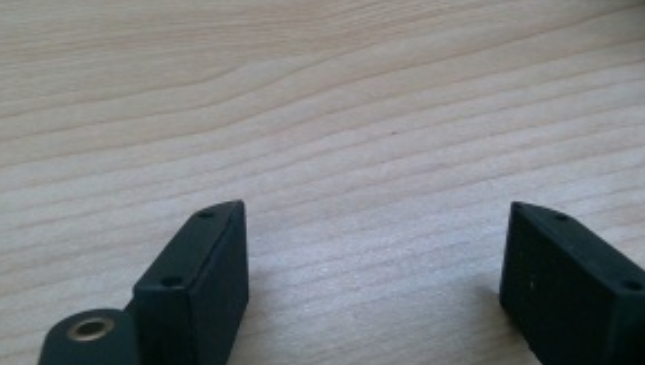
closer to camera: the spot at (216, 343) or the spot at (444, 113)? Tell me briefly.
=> The spot at (216, 343) is nearer the lens.
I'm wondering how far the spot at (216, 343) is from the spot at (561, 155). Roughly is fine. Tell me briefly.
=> They're about 0.10 m apart.
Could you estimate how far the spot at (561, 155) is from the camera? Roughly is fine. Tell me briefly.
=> 0.13 m.
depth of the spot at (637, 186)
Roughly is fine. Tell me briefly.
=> The camera is 0.13 m from the spot at (637, 186).
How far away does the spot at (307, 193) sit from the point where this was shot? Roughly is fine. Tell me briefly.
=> 0.13 m from the camera.
